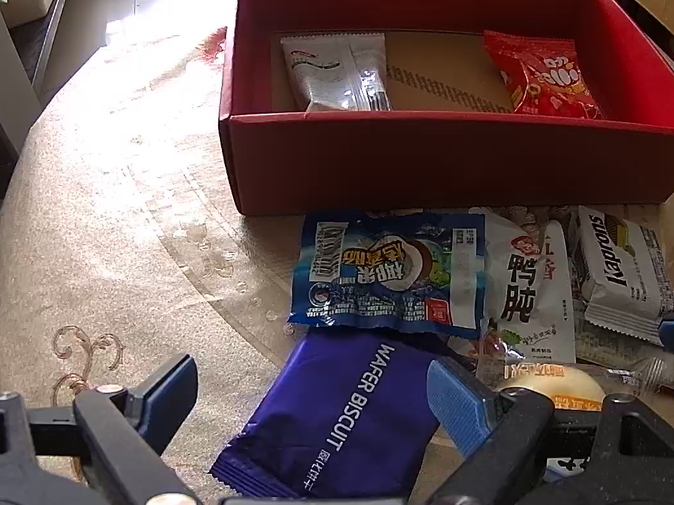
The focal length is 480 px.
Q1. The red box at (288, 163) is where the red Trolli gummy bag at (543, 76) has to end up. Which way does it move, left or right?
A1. Left.

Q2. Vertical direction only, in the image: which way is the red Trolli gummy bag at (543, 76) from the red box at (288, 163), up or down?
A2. Up.

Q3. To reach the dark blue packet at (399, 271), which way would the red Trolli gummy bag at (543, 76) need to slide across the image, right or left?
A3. Left.

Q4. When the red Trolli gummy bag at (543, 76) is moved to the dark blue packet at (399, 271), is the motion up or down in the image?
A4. Down.

